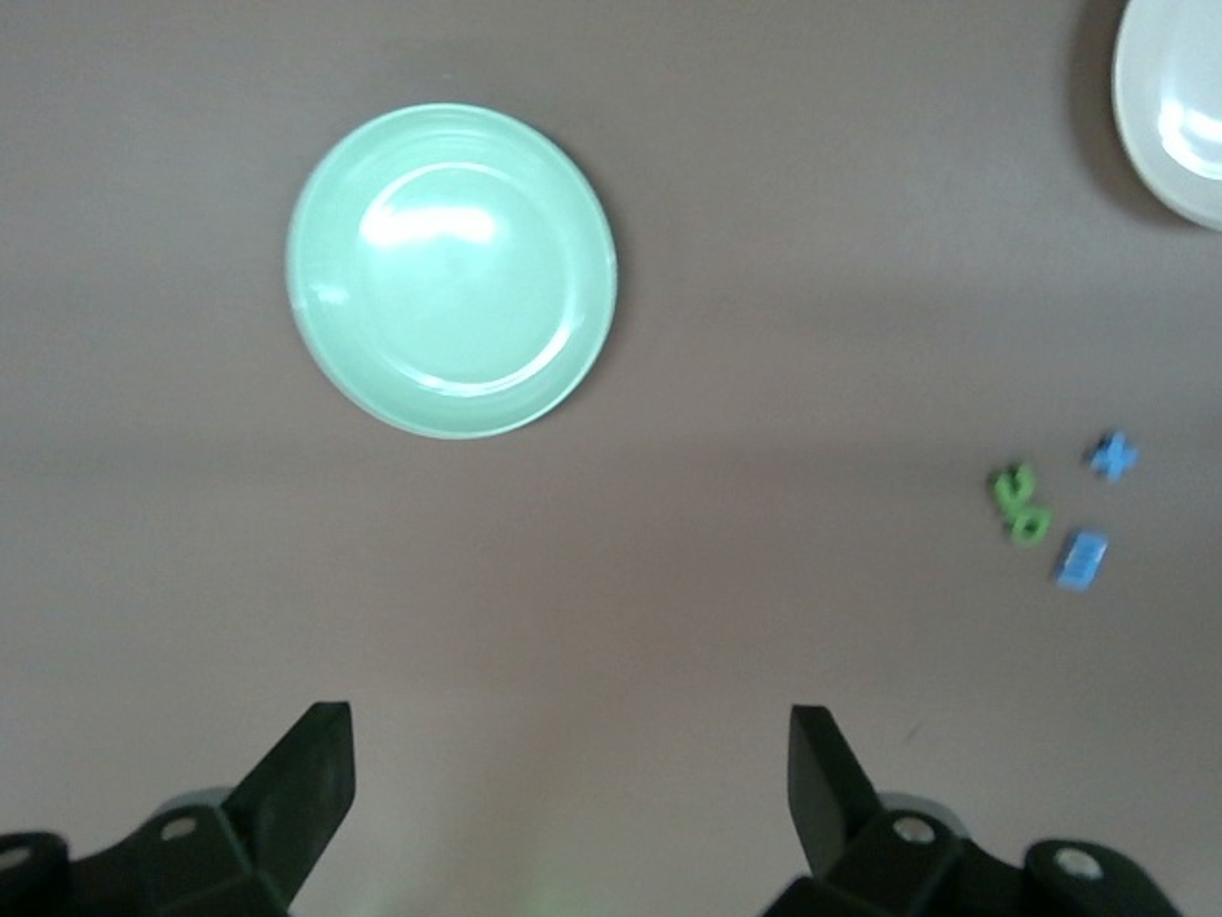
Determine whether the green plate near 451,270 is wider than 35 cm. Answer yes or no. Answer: no
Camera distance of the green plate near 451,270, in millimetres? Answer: 471 mm
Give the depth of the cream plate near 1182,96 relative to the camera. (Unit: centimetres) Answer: 43.5 cm
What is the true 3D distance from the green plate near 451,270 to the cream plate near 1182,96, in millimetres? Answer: 452 mm
